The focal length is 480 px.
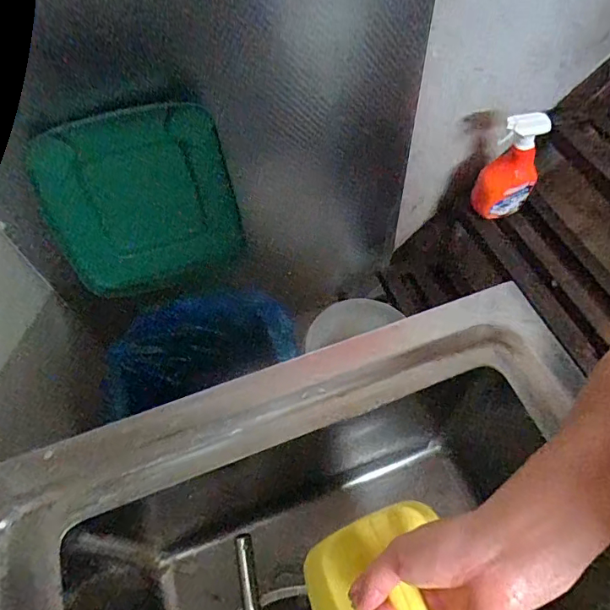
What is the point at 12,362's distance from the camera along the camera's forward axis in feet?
2.800

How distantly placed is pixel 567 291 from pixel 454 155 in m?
0.440

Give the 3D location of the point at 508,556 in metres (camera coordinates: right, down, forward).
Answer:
(0.116, 0.144, 0.274)

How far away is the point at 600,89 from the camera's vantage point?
1046 mm

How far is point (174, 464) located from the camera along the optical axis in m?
0.457

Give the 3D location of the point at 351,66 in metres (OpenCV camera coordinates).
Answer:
(0.094, -0.478, 0.959)

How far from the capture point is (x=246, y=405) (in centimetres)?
49.7

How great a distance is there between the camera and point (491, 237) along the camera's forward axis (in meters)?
1.205

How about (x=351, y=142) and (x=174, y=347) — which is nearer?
(x=174, y=347)

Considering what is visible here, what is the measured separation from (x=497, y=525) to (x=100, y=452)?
365mm

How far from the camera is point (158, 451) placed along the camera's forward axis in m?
0.469

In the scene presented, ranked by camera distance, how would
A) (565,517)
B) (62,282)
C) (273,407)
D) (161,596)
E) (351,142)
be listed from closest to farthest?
(565,517)
(273,407)
(161,596)
(62,282)
(351,142)

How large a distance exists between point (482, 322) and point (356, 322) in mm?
662

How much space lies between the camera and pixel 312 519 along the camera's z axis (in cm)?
69.1

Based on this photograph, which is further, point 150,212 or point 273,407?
point 150,212

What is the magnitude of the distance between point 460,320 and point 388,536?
0.840 ft

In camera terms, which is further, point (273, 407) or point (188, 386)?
point (188, 386)

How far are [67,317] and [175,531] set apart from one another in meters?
0.459

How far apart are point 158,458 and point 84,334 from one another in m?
0.532

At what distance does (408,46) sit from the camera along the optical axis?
2.890 feet

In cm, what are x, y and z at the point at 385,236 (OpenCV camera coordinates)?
(24.2, -20.7, 144.0)

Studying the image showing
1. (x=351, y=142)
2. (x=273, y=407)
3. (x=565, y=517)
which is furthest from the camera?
(x=351, y=142)

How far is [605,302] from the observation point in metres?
1.015
